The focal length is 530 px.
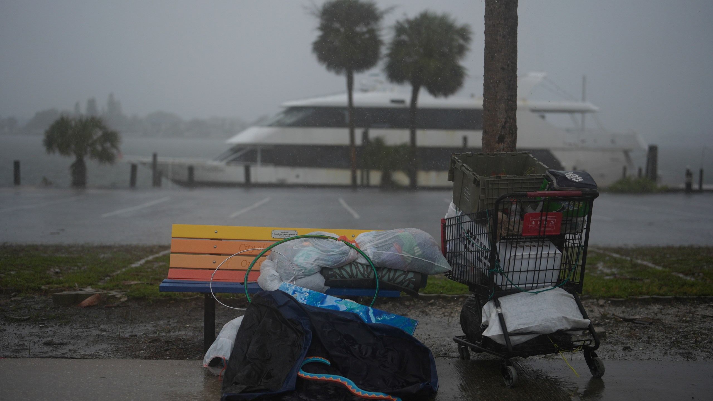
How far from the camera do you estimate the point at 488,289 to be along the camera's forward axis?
3.06 m

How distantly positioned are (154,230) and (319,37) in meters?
9.98

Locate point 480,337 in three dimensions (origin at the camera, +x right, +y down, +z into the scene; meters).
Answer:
(0.75, 0.82, 3.18)

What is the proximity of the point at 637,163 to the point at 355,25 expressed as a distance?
1822 cm

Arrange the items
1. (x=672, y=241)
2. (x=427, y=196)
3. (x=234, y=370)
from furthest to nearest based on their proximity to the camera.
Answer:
(x=427, y=196)
(x=672, y=241)
(x=234, y=370)

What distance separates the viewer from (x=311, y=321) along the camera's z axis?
2809 millimetres

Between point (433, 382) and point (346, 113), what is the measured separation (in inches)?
897

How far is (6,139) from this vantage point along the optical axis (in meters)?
16.0

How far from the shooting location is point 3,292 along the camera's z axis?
4770 mm

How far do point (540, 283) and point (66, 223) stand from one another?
10206 millimetres

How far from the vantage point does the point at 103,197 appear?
16.6 metres

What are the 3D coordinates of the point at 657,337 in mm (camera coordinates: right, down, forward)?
(2233, 1021, 3928)

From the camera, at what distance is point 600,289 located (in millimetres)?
5090

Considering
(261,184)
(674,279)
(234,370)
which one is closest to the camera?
(234,370)

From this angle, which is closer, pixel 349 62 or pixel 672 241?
pixel 672 241

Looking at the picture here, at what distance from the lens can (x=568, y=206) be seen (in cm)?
301

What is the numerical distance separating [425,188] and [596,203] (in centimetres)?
811

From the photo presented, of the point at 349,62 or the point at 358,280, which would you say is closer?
the point at 358,280

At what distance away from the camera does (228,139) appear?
82.6 feet

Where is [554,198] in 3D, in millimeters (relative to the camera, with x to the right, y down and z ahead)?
(1105, -9, 2943)

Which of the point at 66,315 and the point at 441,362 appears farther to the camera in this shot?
the point at 66,315

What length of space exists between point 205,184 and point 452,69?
470 inches

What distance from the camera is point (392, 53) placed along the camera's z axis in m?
20.9
